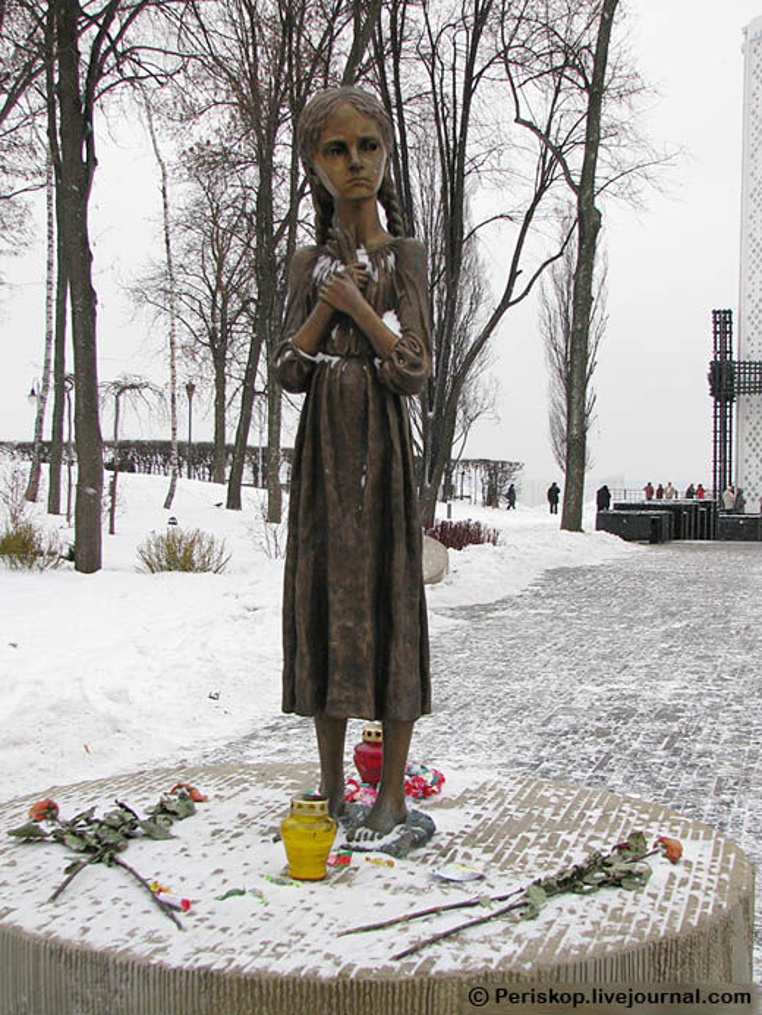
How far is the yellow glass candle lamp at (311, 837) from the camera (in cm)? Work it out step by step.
Edges: (308, 793), (308, 881)
Real size: about 24.3 cm
Size in pixels = 881 - 793 = 88 px
Focal length: about 1080 px
Depth = focal length * real size / size in pixels = 1080 * 24.3 / 88 = 298.2 cm
